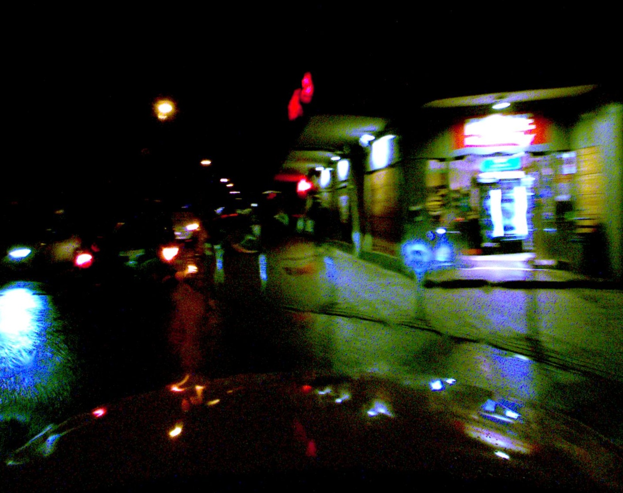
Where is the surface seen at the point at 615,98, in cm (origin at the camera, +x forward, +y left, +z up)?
(701, -510, 244)

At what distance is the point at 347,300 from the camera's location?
745 centimetres

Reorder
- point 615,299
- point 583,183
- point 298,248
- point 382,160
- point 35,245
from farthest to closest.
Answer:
point 298,248 > point 35,245 > point 382,160 > point 583,183 > point 615,299

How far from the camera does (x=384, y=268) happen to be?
10402 millimetres

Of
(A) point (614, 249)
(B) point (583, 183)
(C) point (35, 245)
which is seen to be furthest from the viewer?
(C) point (35, 245)

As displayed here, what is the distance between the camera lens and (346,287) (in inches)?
330

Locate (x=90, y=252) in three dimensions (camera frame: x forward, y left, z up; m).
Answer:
(7.78, 4.00, -0.08)

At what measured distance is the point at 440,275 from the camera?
8.84m

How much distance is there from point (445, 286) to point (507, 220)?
457cm

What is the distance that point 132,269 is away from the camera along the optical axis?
7914 millimetres

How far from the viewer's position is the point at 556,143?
8.22 meters

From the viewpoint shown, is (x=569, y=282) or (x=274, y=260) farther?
(x=274, y=260)

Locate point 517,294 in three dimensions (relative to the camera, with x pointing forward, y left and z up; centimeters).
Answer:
(720, -342, -76)

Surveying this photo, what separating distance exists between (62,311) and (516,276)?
26.1ft

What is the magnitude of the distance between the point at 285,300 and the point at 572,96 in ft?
22.0

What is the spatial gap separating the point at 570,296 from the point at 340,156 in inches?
315

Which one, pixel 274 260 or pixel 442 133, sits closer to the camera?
pixel 442 133

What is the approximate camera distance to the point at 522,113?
836cm

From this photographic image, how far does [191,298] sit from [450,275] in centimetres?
515

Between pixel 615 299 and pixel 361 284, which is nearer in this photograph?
pixel 615 299

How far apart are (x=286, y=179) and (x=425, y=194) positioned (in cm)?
1730

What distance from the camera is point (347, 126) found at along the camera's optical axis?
9974 mm

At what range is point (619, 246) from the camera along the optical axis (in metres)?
7.24
